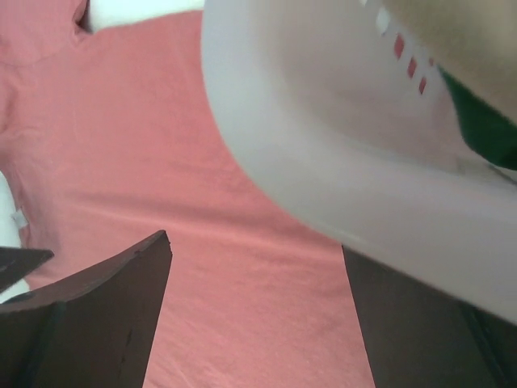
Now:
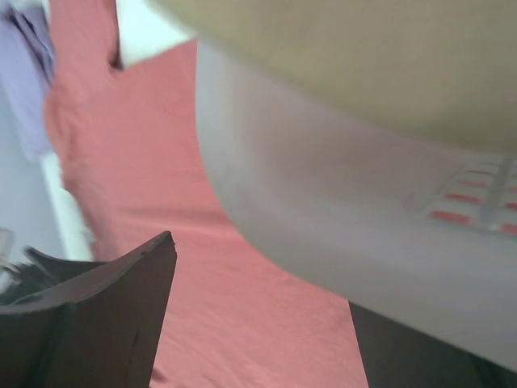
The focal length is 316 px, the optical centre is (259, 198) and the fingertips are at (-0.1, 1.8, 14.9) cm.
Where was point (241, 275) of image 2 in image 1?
[213, 276]
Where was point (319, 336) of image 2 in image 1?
[295, 344]
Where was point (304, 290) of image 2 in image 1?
[286, 296]
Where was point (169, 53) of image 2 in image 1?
[156, 22]
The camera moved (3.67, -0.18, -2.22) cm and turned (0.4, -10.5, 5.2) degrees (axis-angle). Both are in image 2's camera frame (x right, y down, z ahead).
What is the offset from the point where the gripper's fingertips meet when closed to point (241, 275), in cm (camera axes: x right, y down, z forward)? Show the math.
Same point in image 1: (213, 276)
Lens distortion: small
With the camera's turn undone = (213, 276) rotated by (-0.4, 10.5, -5.2) degrees = (278, 279)
Parallax in x = 278 - 241 = 37 px
Pixels from centre = 278 - 259 = 19 px
Depth = (focal length * move right - pixels from centre * move ahead) / parallax = (316 * 3.67 - 19 * (-2.22)) / 37 = (1159.72 - (-42.18)) / 37 = 1201.9 / 37 = 32.5 cm
Right of the camera = (x - centre x) * depth / focal length = (241 - 259) * 32.5 / 316 = -1.9 cm
Down from the camera = (y - centre y) * depth / focal length = (275 - 198) * 32.5 / 316 = 7.9 cm
From the fingertips = (right, down, depth) - fingertips = (-1.9, 7.9, 32.5) - (-0.1, 1.8, 14.9) = (-1.8, 6.1, 17.6) cm
Between the fingers? no
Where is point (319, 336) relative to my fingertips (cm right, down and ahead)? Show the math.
Same point in image 1: (295, 344)
Lens distortion: small
With the camera's turn undone = (295, 344) rotated by (-0.4, 10.5, -5.2) degrees = (370, 346)
Parallax in x = 370 - 319 = 51 px
Pixels from centre = 370 - 259 = 111 px
Depth = (focal length * move right - pixels from centre * move ahead) / parallax = (316 * 3.67 - 111 * (-2.22)) / 51 = (1159.72 - (-246.42)) / 51 = 1406.14 / 51 = 27.6 cm
Right of the camera ~ 5.3 cm
Down from the camera ~ 12.2 cm
From the fingertips = (right, down, depth) - fingertips = (5.3, 12.2, 27.6) - (-0.1, 1.8, 14.9) = (5.4, 10.4, 12.7) cm
Between the fingers? no
